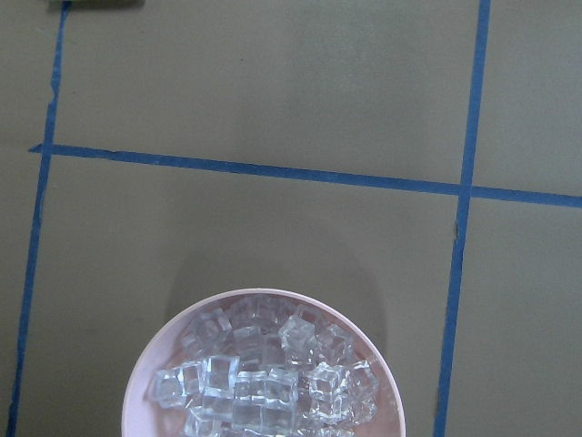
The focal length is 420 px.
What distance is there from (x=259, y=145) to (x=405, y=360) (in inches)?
9.45

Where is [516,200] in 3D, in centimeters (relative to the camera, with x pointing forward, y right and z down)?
(37.9, 20.2, -1.5)

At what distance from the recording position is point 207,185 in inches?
15.84

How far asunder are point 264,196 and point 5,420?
338 mm

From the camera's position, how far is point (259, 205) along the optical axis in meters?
0.40

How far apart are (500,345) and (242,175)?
281mm

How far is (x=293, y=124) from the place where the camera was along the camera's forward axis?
397 mm

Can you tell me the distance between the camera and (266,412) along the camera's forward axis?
12.90 inches

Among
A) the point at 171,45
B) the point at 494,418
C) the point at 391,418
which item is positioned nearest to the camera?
the point at 391,418

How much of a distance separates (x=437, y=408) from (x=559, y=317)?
0.444 feet

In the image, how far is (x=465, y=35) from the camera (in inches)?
15.20

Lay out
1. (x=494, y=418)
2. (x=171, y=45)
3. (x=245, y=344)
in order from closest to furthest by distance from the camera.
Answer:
(x=245, y=344)
(x=494, y=418)
(x=171, y=45)

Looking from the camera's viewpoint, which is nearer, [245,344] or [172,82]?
[245,344]

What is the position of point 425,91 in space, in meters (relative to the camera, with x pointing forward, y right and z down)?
(0.388, 0.123, -0.116)

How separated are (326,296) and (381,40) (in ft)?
0.80

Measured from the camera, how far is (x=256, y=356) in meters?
0.34

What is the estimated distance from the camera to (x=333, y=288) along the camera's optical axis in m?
0.39

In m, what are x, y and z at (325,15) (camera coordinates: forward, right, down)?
(0.397, 0.031, -0.190)

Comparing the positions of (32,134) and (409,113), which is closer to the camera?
(409,113)

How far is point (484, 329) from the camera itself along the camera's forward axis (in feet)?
1.24

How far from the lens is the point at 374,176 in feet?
1.28

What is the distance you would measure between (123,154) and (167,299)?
14.7 centimetres

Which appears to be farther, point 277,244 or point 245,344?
point 277,244
